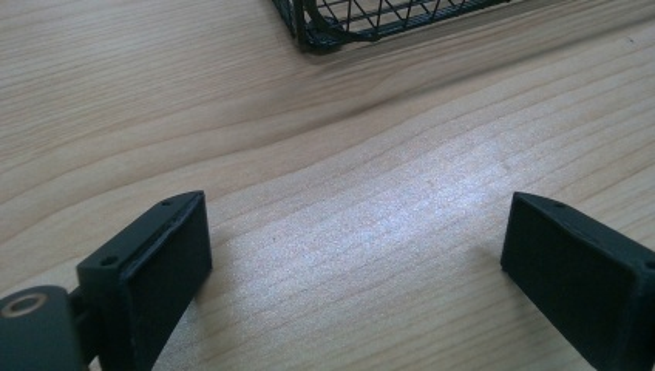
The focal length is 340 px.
- Looking at this photo, what's the depth of the surface at (329, 186) (centimetres)?
- 11.3 centimetres
- Need to know if the surface at (56, 47) is further from the camera than the surface at (465, 176). Yes or no?
- Yes
- From this vantage point, how far off is the surface at (113, 198) (centimetres)?
- 11.1 centimetres
- distance camera the surface at (298, 34)
Measure in centimetres.
- 13.0 centimetres
- Is it more than 20 centimetres from the camera to the surface at (224, 291)? Yes or no?
- No
- Estimate the real-world distance between the surface at (298, 34) and the surface at (113, 198). Measure in centimetres.
- 8.9 centimetres
